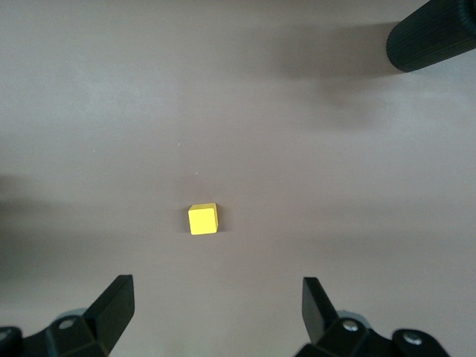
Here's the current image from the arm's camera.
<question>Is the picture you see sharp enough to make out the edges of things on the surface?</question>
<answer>Yes, the picture is reasonably sharp, and edges are easy to make out.</answer>
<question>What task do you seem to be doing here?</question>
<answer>I seem to be lining up my open gripper to pick up a small yellow cube.</answer>
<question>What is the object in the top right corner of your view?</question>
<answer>It is a dark, ribbed, rounded object that is only partly in view, so I can't tell exactly what it is.</answer>
<question>What is the current distance between the fingertips and the block at (203, 220)?</question>
<answer>The gap from the gripper tips to the block at (203, 220) is around 0.386 m.</answer>
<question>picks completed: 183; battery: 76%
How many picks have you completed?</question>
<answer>I have completed 183 picks.</answer>
